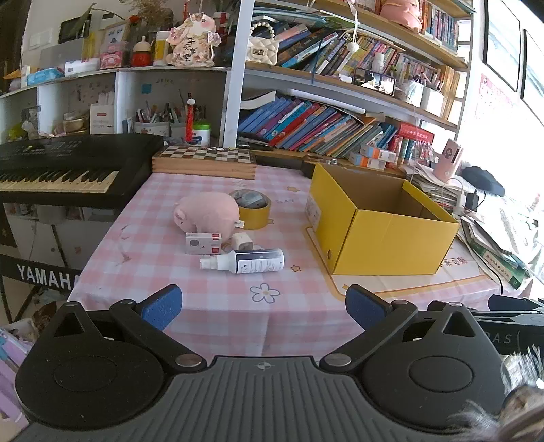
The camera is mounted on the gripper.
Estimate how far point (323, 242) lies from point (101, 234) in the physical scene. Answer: 95.7 centimeters
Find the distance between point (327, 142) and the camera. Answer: 88.4 centimeters
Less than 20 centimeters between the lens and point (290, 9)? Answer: No
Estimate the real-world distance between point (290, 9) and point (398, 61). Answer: 45.6 centimeters
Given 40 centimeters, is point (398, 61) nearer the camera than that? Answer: No
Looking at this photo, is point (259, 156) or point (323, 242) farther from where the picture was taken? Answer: Point (259, 156)
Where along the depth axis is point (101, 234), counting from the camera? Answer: 94.8 centimeters
